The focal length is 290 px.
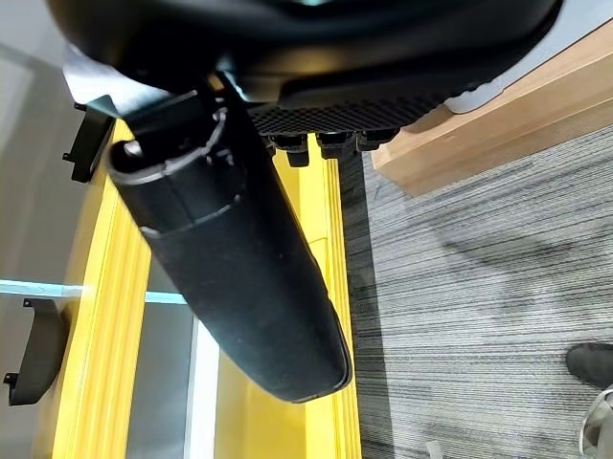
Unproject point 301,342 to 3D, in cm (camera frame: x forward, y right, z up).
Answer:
(9.2, -0.1, -3.4)

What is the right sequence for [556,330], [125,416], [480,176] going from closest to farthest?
[125,416] < [556,330] < [480,176]

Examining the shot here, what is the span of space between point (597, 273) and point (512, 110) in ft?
0.967

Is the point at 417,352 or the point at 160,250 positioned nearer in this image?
the point at 160,250

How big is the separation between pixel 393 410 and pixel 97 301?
0.611 metres

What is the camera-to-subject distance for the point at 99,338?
331 mm

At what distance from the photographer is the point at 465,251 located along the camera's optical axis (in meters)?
0.609

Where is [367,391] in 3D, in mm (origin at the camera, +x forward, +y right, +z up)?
(689, 149, -373)

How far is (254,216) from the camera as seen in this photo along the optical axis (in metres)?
0.070

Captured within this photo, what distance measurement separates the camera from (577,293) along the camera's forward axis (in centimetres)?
47.3

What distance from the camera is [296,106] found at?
0.222 ft

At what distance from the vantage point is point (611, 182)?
1.539ft

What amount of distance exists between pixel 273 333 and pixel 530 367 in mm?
600

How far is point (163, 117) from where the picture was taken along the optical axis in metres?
0.060

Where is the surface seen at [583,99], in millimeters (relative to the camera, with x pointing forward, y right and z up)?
(425, 412, 198)

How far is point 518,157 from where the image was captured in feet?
1.834

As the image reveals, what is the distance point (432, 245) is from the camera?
0.661 meters

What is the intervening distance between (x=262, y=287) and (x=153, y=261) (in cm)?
42.3

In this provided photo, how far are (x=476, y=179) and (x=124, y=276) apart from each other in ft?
2.199

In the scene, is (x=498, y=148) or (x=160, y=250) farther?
(x=498, y=148)

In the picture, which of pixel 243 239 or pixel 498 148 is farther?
pixel 498 148

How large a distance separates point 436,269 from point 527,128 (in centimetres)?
30.7

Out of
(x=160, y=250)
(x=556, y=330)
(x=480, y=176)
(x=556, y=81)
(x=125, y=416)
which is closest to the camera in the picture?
(x=160, y=250)
